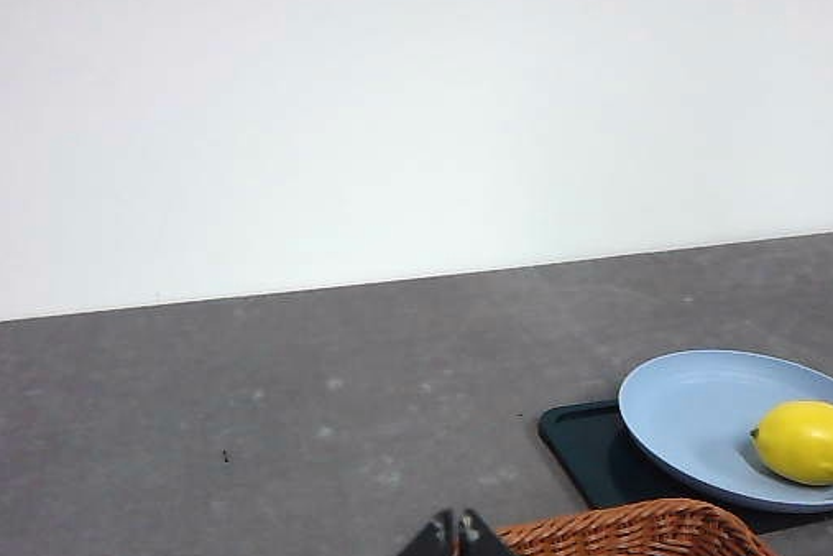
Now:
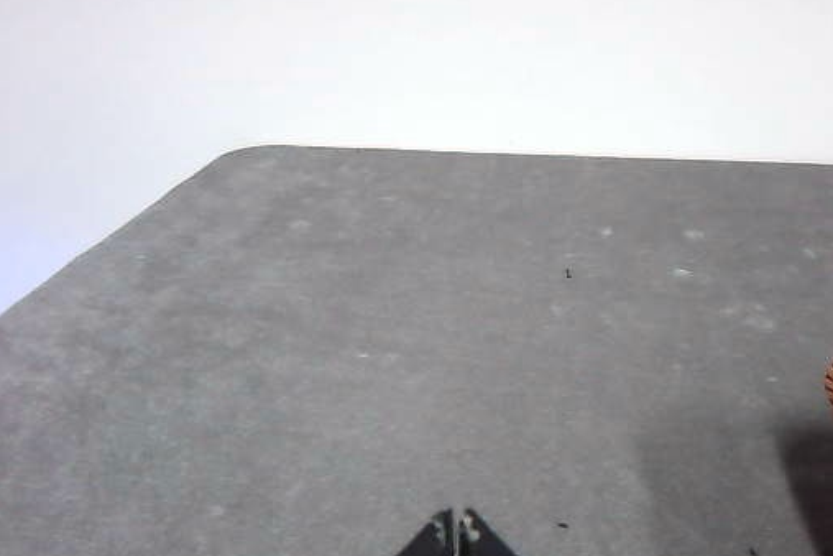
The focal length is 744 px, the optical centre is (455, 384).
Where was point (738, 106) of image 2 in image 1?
[357, 239]
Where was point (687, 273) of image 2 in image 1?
[330, 433]
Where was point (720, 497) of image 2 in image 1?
out of view
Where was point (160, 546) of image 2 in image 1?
out of view
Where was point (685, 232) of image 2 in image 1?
[328, 382]
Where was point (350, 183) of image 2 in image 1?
out of view
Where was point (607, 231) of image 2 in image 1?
[258, 393]
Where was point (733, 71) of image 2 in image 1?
[346, 213]
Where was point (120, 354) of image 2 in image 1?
out of view
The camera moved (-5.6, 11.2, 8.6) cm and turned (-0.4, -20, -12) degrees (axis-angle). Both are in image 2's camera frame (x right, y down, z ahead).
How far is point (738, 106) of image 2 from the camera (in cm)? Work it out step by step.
Same point in image 1: (357, 239)
Lens distortion: small
With the camera's turn undone = (357, 239) rotated by (0.4, 20, 12) degrees = (652, 240)
Disparity in y = 240 − 106 = 134 px
Pixels from centre = 240 − 384 = -144 px
Depth = (focal length × move down − pixels from centre × move ahead) / disparity = (744 × 11.2 − (-144) × 8.6) / 134 = (8332.8 − (-1238.4)) / 134 = 9571.2 / 134 = 71.4 cm
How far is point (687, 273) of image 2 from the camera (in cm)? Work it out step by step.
Same point in image 1: (330, 433)
Lens distortion: small
With the camera's turn undone = (330, 433) rotated by (0.4, 20, 12) degrees = (583, 428)
Disparity in y = 428 − 273 = 155 px
Pixels from centre = 428 − 384 = 44 px
Depth = (focal length × move down − pixels from centre × move ahead) / disparity = (744 × 11.2 − 44 × 8.6) / 155 = (8332.8 − 378.4) / 155 = 7954.4 / 155 = 51.3 cm
